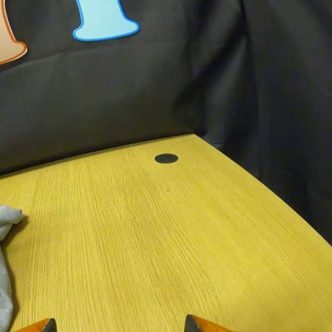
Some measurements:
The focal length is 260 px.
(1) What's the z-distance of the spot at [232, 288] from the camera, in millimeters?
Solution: roughly 262 millimeters
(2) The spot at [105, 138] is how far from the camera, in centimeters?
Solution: roughly 67.7 centimeters
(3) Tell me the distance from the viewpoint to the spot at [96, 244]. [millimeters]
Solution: roughly 349 millimeters
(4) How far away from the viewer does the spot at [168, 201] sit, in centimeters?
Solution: roughly 44.7 centimeters
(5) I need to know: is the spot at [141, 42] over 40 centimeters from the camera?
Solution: yes
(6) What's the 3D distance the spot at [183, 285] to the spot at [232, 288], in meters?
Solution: roughly 0.060 meters
